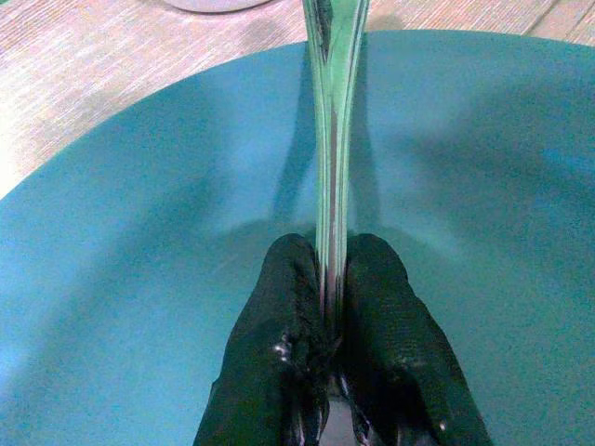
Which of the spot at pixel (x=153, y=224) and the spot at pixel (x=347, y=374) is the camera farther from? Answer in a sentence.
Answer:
Of the pair the spot at pixel (x=153, y=224) and the spot at pixel (x=347, y=374), the one farther out is the spot at pixel (x=153, y=224).
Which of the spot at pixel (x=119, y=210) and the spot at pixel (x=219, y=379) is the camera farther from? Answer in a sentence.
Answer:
Of the pair the spot at pixel (x=119, y=210) and the spot at pixel (x=219, y=379), the one farther out is the spot at pixel (x=119, y=210).
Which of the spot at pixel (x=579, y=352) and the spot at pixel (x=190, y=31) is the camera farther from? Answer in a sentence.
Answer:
Of the pair the spot at pixel (x=579, y=352) and the spot at pixel (x=190, y=31), the one farther out is the spot at pixel (x=190, y=31).
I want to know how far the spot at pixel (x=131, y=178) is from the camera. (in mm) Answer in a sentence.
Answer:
From where the picture was taken, the spot at pixel (x=131, y=178) is about 99 mm away.
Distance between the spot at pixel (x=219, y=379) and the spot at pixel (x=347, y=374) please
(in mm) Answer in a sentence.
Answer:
Going straight from the spot at pixel (x=219, y=379) to the spot at pixel (x=347, y=374) covers 26 mm.
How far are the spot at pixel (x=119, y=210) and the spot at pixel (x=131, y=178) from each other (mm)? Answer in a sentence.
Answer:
As the crow flies, the spot at pixel (x=119, y=210) to the spot at pixel (x=131, y=178) is 9 mm.
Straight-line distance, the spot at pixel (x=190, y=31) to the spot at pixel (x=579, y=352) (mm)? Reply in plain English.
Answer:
Straight-line distance, the spot at pixel (x=190, y=31) to the spot at pixel (x=579, y=352): 177 mm.
